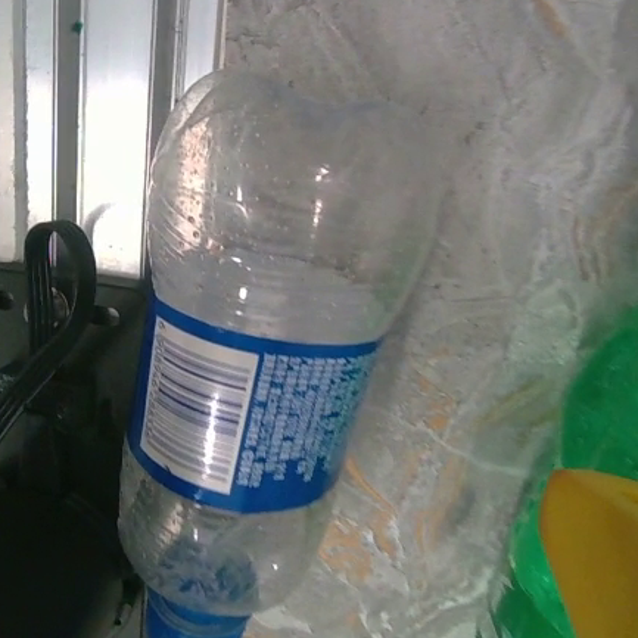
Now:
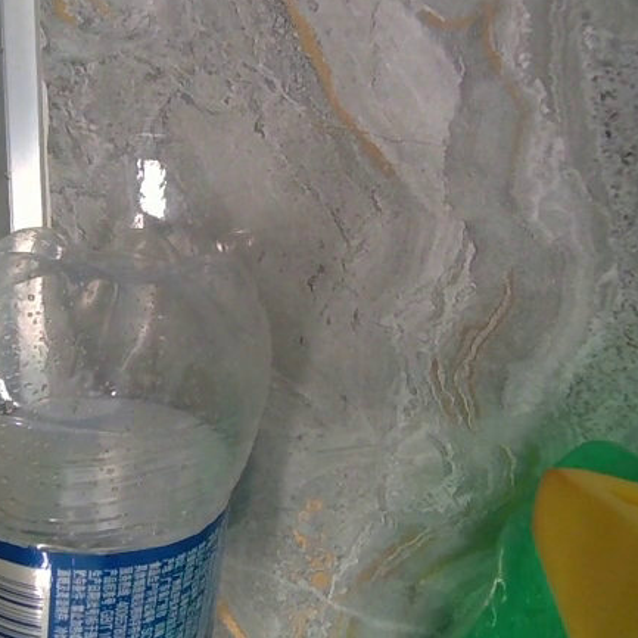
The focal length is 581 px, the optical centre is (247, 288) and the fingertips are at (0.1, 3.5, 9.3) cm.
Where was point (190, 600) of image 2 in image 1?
[354, 406]
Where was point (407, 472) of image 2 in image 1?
[534, 324]
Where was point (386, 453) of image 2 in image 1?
[518, 305]
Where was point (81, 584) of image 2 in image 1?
[283, 369]
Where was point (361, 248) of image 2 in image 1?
[521, 106]
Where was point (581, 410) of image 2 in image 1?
out of view
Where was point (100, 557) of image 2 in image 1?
[301, 346]
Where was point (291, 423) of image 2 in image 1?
[430, 273]
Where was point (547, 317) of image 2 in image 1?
out of view
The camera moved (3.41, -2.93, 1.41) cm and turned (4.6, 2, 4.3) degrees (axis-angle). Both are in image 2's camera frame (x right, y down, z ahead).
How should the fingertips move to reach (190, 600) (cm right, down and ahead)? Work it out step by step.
Match in image 1: (354, 406)
Lens distortion: small
Corrected for the turn = (354, 406) rotated by (-4.6, -2, -4.3) degrees = (345, 447)
Shift in x = 345 − 190 = 155 px
Pixels from centre = 345 − 247 = 98 px
Depth = (focal length × move right − pixels from centre × move ahead) / shift = (581 × 3.41 − 98 × 1.41) / 155 = (1981.21 − 138.18) / 155 = 1843.03 / 155 = 11.9 cm
Right of the camera = (x − centre x) × depth / focal length = (190 − 247) × 11.9 / 581 = -1.2 cm
Down from the camera = (y − centre y) × depth / focal length = (600 − 288) × 11.9 / 581 = 6.4 cm
Offset = (right, down, depth) − fingertips = (-1.2, 6.4, 11.9) − (0.1, 3.5, 9.3) = (-1.3, 2.9, 2.6) cm
If I closed now, would that point be between the fingertips? no
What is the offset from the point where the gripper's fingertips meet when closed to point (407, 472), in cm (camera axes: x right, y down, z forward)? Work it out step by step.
Match in image 1: (534, 324)
Lens distortion: small
Corrected for the turn = (534, 324) rotated by (-4.6, -2, -4.3) degrees = (515, 349)
Shift in y = 349 − 472 = -123 px
Pixels from centre = 349 − 288 = 61 px
Depth = (focal length × move down − pixels from centre × move ahead) / shift = (581 × (-2.93) − 61 × 1.41) / (-123) = (-1702.33 − 86.01) / (-123) = -1788.34 / (-123) = 14.5 cm
Right of the camera = (x − centre x) × depth / focal length = (407 − 247) × 14.5 / 581 = 4.0 cm
Down from the camera = (y − centre y) × depth / focal length = (472 − 288) × 14.5 / 581 = 4.6 cm
Offset = (right, down, depth) − fingertips = (4.0, 4.6, 14.5) − (0.1, 3.5, 9.3) = (3.9, 1.1, 5.2) cm
If I closed now, would that point be between the fingertips? no
